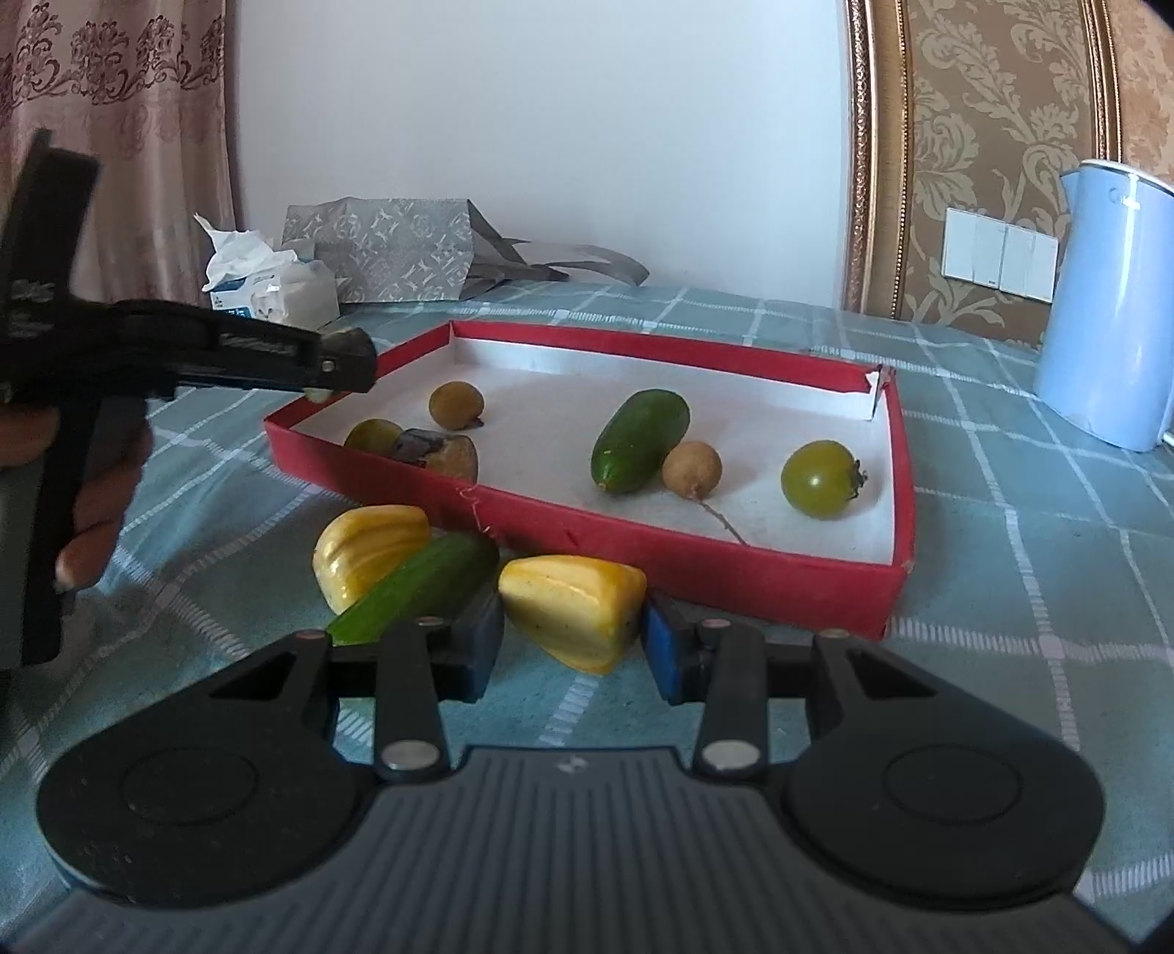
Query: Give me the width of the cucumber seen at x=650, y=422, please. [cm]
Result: 3.1cm.
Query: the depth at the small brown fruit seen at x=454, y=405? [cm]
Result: 30.4cm.
